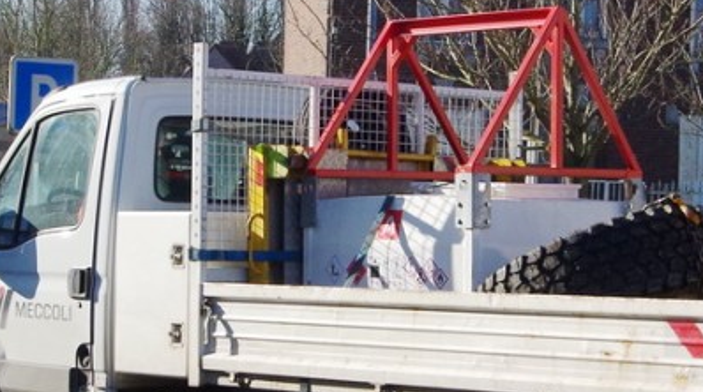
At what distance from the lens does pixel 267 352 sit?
8467 mm

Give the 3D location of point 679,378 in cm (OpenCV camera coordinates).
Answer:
(127, 71, 672)

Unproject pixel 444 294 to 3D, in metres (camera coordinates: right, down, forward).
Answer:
(0.40, 0.42, 7.56)

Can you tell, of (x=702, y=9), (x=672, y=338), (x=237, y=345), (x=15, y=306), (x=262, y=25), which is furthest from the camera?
(x=262, y=25)

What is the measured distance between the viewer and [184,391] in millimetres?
9413

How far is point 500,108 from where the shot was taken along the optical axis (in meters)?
9.22

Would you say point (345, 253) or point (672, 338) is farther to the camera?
point (345, 253)

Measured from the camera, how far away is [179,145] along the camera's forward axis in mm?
9910

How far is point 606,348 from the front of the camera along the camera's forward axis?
6.95m

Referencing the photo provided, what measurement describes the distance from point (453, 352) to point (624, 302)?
0.94 meters

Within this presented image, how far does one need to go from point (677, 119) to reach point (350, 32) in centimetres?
1012

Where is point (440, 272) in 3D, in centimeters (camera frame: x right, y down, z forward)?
(44, 38, 855)

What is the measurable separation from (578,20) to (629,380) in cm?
962

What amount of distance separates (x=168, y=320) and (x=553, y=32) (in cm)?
256

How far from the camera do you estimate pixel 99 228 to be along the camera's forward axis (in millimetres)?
9652

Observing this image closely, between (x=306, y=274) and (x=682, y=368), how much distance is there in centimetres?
302

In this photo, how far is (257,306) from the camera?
855cm

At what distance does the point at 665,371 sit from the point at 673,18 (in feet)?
30.8

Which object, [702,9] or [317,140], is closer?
[317,140]

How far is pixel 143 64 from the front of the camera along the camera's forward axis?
5829cm

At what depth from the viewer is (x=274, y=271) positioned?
926 centimetres

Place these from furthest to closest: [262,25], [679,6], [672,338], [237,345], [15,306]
[262,25] > [679,6] > [15,306] > [237,345] > [672,338]

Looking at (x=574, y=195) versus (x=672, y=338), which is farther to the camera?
(x=574, y=195)
